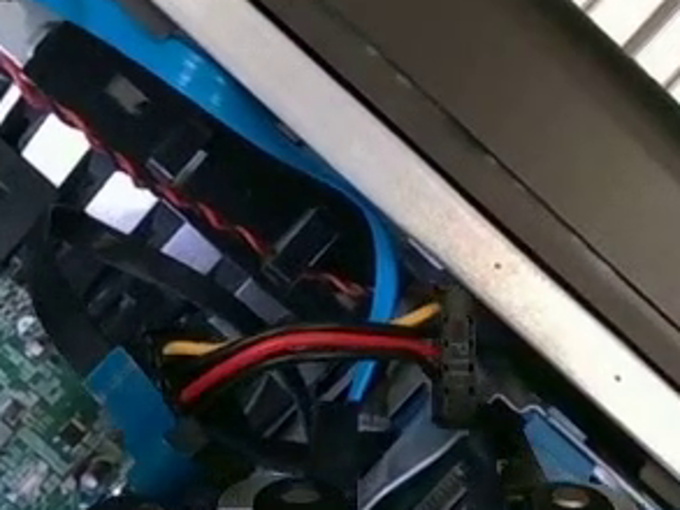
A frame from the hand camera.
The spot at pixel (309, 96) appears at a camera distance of 14.9cm.
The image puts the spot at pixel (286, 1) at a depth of 14.6cm.
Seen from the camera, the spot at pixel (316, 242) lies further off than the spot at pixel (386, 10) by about 6.8cm.
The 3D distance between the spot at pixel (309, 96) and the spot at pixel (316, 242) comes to 6.9cm.
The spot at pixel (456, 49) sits 14.8cm from the camera.
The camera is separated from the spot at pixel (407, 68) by 14.7cm.
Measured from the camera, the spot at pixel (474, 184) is 15.2cm away.
